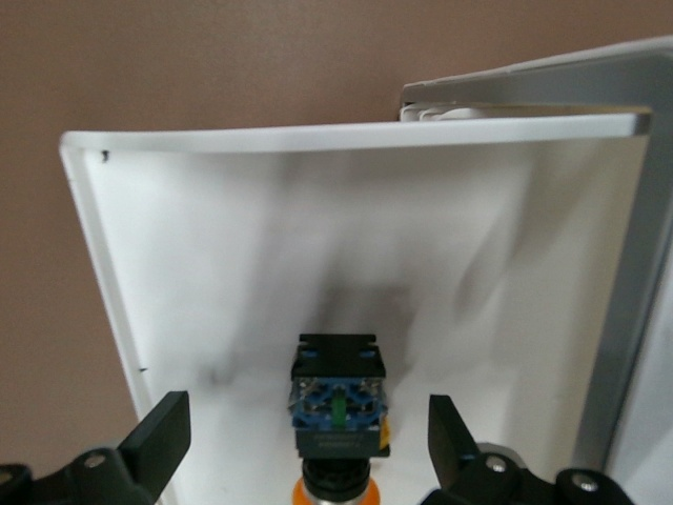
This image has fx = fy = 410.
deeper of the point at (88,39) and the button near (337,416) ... the point at (88,39)
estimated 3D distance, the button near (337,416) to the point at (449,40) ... 303mm
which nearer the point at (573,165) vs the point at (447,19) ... the point at (573,165)
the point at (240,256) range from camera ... 155mm
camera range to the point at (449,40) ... 324mm
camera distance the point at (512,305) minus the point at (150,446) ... 37mm
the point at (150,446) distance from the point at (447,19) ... 344mm
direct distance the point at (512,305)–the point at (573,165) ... 56mm
